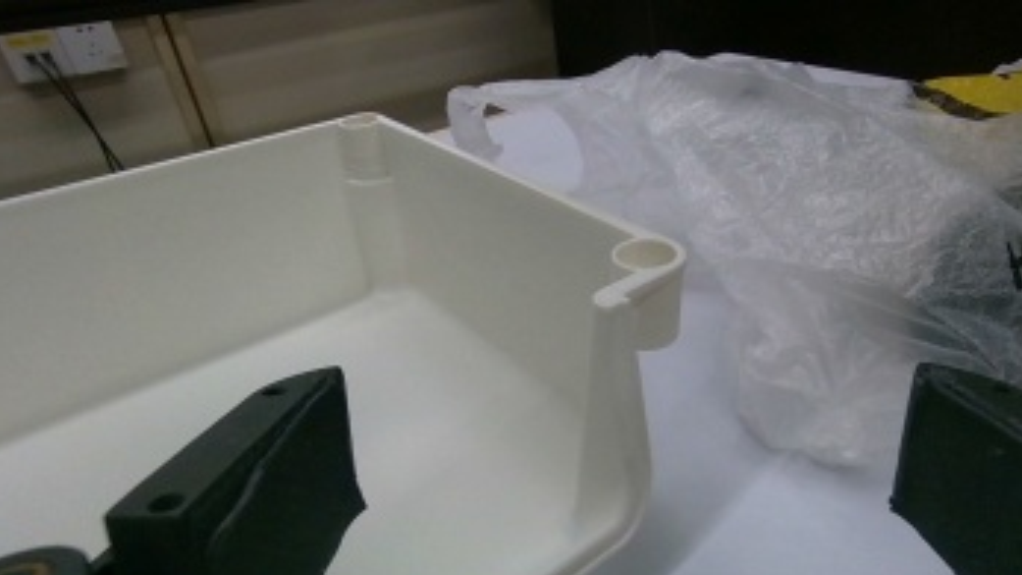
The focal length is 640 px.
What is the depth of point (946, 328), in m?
0.19
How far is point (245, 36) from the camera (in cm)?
135.6
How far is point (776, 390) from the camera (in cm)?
21.5
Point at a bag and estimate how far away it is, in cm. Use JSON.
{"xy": [914, 231], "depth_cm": 19.5}
